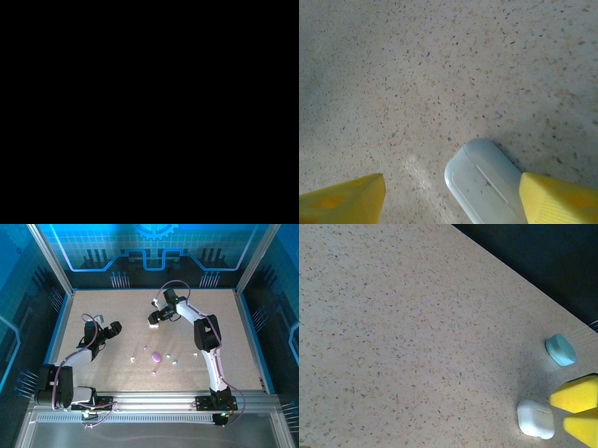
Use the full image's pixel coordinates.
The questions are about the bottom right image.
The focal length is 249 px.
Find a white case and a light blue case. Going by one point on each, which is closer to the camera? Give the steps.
White case: at (535, 419), depth ~ 29.9 cm
Light blue case: at (559, 350), depth ~ 41.3 cm
Compare the depths: 29.9 < 41.3
Closer to the camera: white case
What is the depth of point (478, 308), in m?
0.353
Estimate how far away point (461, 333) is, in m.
0.310
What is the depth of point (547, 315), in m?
0.484
